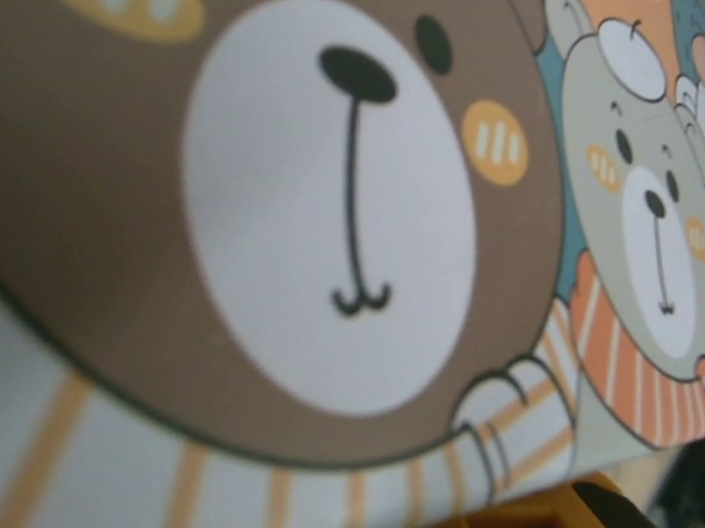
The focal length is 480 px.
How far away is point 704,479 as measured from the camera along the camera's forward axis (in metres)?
0.337

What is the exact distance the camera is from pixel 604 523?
56mm

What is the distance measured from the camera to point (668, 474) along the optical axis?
0.305 meters

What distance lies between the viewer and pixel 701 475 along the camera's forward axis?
33.5 centimetres
